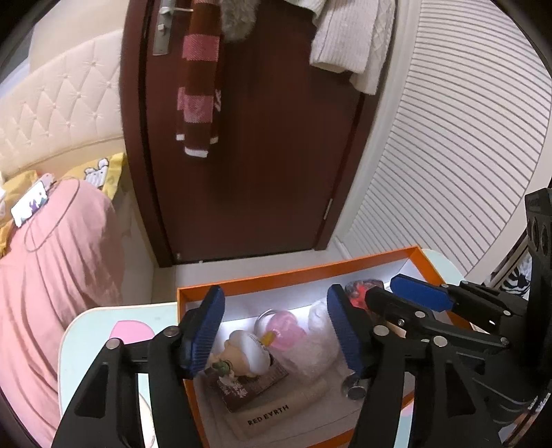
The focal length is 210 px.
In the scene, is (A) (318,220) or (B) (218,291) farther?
(A) (318,220)

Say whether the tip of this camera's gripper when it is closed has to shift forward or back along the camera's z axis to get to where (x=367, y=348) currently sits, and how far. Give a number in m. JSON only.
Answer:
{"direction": "back", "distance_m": 0.066}

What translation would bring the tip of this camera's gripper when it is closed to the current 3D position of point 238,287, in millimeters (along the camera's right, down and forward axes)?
(-27, 3, 16)

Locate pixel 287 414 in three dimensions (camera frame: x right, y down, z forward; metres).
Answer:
(0.008, 0.137, 0.119)

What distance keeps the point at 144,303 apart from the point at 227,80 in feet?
2.462

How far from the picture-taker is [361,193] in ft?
2.591

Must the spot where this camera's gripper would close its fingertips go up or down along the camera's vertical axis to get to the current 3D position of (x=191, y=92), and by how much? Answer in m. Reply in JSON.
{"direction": "up", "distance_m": 0.350}

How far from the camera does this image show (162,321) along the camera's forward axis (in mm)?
172

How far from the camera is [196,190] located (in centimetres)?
66.0

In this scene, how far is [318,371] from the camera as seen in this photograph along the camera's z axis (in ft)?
0.464

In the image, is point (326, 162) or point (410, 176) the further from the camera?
point (326, 162)

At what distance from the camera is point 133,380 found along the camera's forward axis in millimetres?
55

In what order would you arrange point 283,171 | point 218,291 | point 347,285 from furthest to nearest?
point 283,171 → point 347,285 → point 218,291

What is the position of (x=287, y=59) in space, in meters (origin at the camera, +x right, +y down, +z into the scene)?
(0.029, -0.476, 0.433)

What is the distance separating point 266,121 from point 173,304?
552mm

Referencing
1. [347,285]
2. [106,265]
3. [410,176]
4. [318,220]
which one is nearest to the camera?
[347,285]

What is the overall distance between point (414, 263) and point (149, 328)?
286 mm

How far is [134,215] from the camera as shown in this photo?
1.999 ft

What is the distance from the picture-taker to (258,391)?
12.5 centimetres

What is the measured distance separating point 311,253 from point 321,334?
2.926 feet

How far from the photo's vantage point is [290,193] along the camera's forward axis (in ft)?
2.547

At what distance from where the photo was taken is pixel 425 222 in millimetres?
523

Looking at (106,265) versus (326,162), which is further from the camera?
(326,162)

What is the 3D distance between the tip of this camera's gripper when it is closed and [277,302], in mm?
53

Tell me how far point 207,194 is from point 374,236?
62.8 cm

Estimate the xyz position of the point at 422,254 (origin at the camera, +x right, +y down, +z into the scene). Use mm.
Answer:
(159, 22, 192)

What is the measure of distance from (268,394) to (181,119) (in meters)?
0.577
